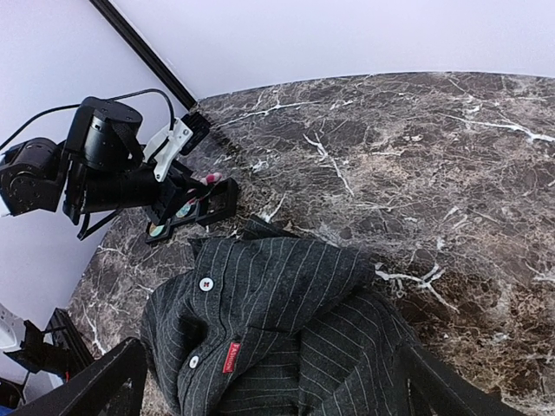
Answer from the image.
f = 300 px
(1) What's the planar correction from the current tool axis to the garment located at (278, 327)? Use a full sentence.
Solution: In the gripper's own frame, pointing the fingers straight at the garment located at (278, 327) calls for a shift of 6 mm to the right and 71 mm down.
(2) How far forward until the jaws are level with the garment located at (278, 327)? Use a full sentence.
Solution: For the fingertips to be even with the garment located at (278, 327), the arm must advance 79 mm.
